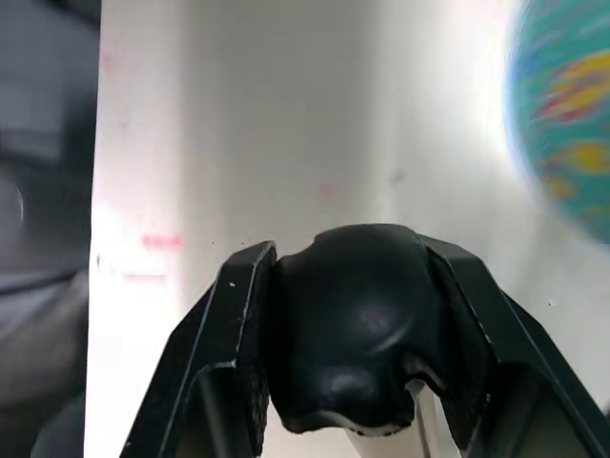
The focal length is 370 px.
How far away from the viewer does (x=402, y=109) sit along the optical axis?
20.5 cm

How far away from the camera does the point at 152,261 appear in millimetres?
202

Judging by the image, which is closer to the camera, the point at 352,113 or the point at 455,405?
the point at 455,405

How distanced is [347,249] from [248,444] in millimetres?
40

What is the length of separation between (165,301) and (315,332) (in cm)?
15.8

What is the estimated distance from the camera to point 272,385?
0.230ft

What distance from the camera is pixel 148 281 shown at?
0.661ft

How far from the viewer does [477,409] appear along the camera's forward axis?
6.1cm

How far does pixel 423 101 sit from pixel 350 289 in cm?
16.8

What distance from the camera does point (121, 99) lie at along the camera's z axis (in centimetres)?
19.8

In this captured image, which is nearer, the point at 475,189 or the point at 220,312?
the point at 220,312

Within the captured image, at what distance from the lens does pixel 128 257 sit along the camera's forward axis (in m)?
0.20

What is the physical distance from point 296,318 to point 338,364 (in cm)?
1.2

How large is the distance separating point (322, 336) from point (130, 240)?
166 mm

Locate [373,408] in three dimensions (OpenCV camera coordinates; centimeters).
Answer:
(1.1, 3.1, 6.2)

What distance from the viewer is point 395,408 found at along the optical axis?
62mm

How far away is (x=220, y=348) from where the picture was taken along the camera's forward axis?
6.0 centimetres

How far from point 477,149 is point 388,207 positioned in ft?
0.20

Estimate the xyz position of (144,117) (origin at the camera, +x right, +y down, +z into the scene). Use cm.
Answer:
(-8.7, -5.8, 20.0)

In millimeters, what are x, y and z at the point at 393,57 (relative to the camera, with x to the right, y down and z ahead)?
(48, -92, 204)

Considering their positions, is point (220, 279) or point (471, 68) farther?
point (471, 68)
